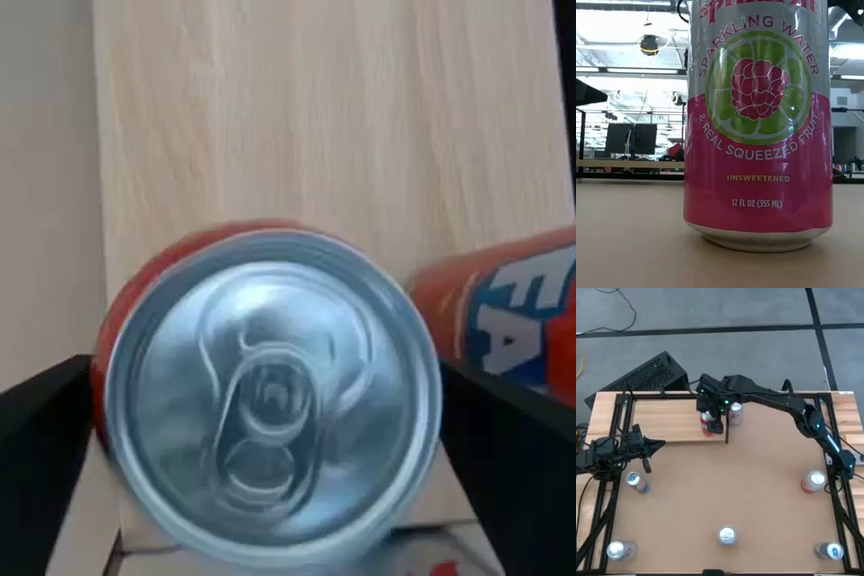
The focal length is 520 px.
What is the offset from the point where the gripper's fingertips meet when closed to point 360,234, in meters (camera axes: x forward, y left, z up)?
(0.112, -0.034, 0.041)

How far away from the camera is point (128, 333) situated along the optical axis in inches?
3.38

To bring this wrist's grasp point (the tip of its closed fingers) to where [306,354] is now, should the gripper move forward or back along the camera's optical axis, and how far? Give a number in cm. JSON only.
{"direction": "back", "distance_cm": 1.8}

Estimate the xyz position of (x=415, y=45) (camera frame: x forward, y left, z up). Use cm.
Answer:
(23.7, -5.5, 10.6)

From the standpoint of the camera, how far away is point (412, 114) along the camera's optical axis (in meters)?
0.232

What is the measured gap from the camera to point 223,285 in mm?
89

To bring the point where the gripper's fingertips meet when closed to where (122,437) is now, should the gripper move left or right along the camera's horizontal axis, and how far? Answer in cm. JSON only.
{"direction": "left", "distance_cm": 2.3}

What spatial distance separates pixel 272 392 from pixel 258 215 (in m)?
0.135

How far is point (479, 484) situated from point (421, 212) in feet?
0.493

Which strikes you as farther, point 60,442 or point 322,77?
point 322,77

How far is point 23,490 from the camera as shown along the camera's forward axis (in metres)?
0.070

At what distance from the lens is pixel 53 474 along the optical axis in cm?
8.0

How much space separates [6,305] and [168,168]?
4.36 inches

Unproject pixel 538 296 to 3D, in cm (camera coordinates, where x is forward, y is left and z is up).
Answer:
(13.9, -6.2, -0.2)

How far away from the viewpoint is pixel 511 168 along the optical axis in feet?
0.779

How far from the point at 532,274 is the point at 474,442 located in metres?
0.067

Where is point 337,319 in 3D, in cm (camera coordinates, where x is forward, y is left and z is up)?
(9.2, -0.8, -0.5)

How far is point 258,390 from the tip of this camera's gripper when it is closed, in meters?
0.021

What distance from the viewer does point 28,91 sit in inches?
9.93

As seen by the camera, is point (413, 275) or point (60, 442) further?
point (413, 275)

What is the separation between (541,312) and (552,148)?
13.6cm

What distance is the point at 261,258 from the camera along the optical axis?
9.0cm

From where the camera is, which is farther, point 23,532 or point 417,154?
point 417,154

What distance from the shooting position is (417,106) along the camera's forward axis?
23.3cm

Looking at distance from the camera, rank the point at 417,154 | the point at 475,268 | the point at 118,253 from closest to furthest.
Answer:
the point at 475,268 → the point at 118,253 → the point at 417,154

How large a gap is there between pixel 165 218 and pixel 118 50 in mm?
76

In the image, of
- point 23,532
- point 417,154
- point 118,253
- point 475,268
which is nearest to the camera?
point 23,532
